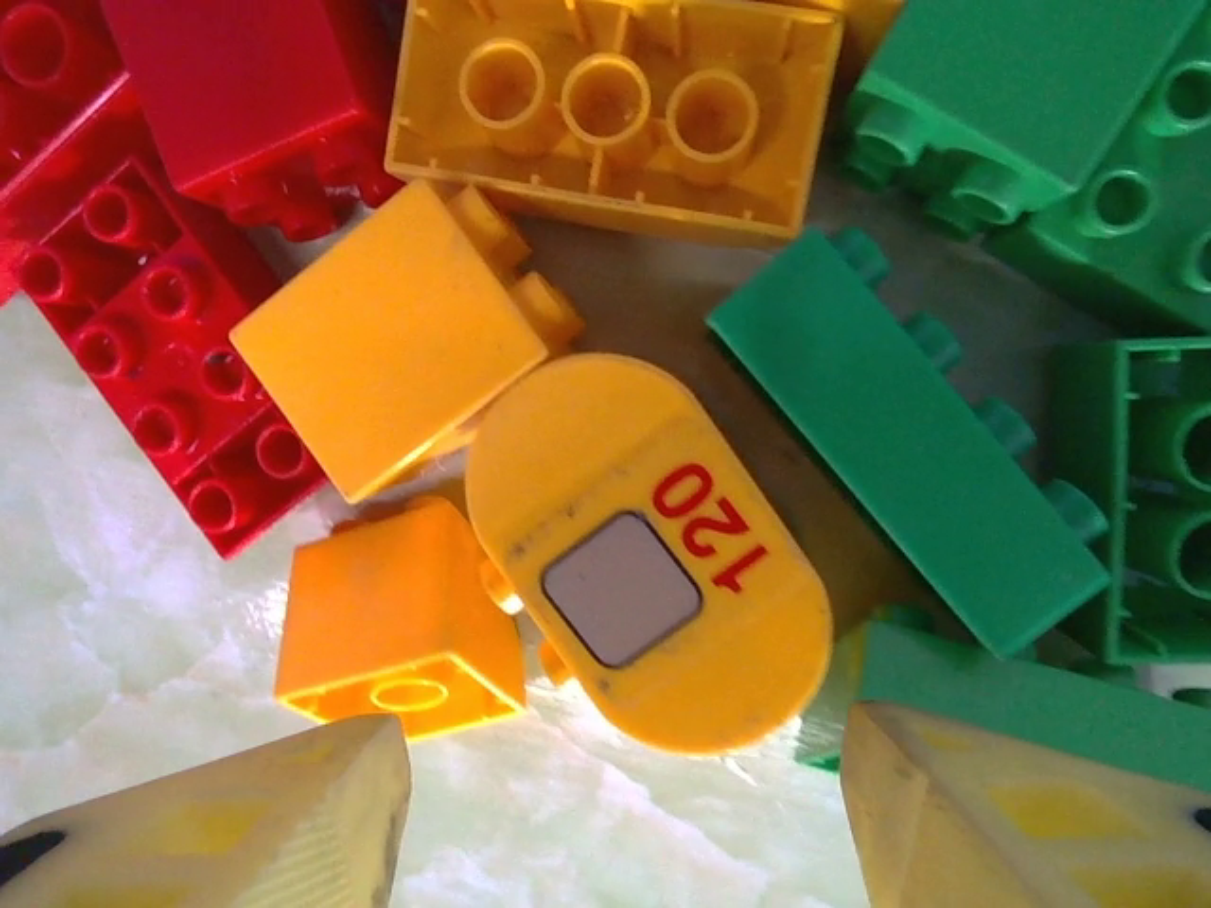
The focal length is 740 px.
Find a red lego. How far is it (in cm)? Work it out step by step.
Position in the image: (267, 93)
Endpoints: (148, 120), (386, 120)
Apparent span = 386 - 148 = 238 px
Real span: about 3.5 cm
Depth = focal length * real span / apparent span = 740 * 3.5 / 238 = 10.9 cm
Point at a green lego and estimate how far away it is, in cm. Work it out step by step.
Position in the image: (994, 543)
Endpoints: (772, 262), (1069, 613)
Apparent span = sqrt((1069 - 772)^2 + (613 - 262)^2) = 460 px
Real span: about 6.3 cm
Depth = focal length * real span / apparent span = 740 * 6.3 / 460 = 10.1 cm
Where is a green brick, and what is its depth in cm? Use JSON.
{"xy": [1121, 727], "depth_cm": 10.4}
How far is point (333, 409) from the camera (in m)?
0.110
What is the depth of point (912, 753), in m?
0.074
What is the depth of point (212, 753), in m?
0.154
